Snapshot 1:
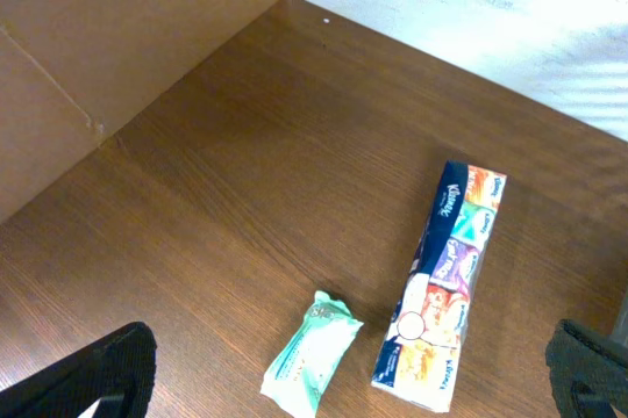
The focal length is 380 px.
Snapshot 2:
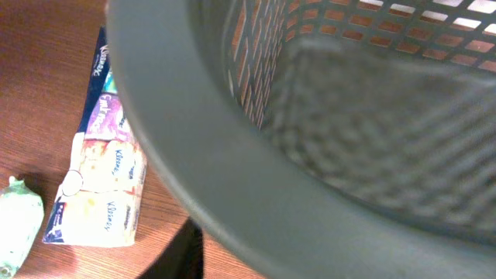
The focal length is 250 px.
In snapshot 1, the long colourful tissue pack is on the right.
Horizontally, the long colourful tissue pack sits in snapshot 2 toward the left.
